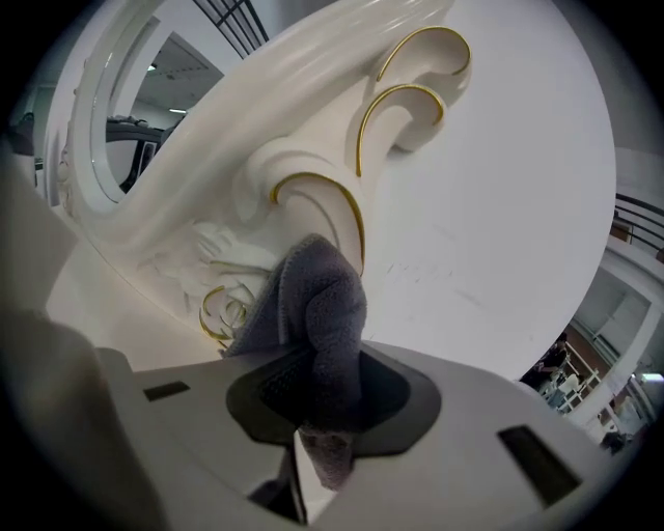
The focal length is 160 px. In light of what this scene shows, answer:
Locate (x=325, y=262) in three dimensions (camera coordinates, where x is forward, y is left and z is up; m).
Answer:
(0.096, 0.006, 0.000)

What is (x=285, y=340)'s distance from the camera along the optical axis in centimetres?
9.6

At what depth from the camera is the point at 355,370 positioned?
8.2 cm

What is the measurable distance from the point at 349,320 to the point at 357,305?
0.01 meters

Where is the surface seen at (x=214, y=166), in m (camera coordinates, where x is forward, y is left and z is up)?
(0.058, 0.059, 0.048)

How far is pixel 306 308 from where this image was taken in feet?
0.31

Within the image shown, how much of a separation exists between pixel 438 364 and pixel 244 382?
0.291 ft

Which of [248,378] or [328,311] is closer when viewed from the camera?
[248,378]

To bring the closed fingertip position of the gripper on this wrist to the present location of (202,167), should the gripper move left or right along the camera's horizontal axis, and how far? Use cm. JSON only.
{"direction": "left", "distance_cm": 6.0}

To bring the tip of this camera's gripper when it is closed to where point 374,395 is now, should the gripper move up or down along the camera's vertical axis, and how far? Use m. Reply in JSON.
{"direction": "down", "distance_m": 0.023}

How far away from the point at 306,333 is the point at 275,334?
0.072 feet

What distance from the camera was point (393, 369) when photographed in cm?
6.4

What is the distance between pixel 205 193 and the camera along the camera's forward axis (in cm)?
6.6

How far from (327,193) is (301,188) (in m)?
0.01

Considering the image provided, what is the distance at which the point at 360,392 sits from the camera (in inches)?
3.15

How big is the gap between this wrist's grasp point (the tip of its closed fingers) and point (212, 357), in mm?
119

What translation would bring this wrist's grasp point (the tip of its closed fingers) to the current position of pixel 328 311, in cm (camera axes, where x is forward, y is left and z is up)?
(-1.5, -0.3, 2.4)

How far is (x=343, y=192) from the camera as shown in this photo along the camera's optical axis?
6.9 centimetres

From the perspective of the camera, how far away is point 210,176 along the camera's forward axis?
61 millimetres

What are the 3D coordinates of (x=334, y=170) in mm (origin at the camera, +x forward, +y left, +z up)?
(64, 0, 42)

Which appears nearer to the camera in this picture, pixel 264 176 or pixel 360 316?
pixel 264 176

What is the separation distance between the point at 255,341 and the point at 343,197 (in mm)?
105

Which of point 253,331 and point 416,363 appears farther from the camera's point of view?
point 253,331

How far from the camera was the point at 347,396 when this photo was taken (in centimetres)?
7.8

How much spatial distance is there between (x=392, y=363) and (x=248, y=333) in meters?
0.09
